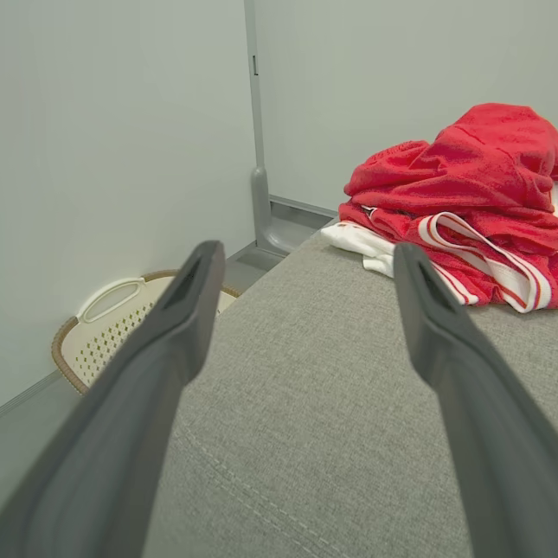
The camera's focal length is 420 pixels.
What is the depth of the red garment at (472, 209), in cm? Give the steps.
True span ≈ 14.5 cm
Endpoints: (437, 137), (521, 310)
Span in pixels = √((521 - 437)² + (310 - 137)²) = 192 px
Distance from the camera = focal length × true span / span in pixels = 420 × 14.5 / 192 = 31.7 cm
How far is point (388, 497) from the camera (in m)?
0.213
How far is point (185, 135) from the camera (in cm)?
69.7
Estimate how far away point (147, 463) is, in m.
0.065
